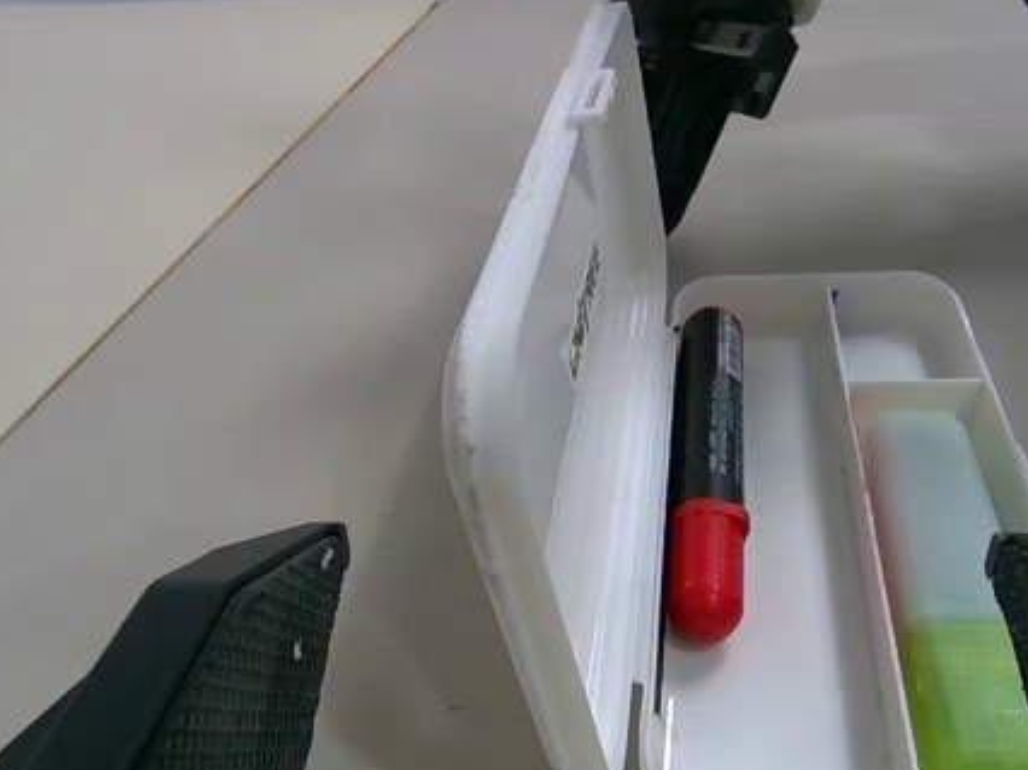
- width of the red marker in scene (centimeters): 1.6
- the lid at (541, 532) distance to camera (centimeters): 12.3
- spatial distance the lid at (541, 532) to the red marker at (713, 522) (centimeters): 8.8
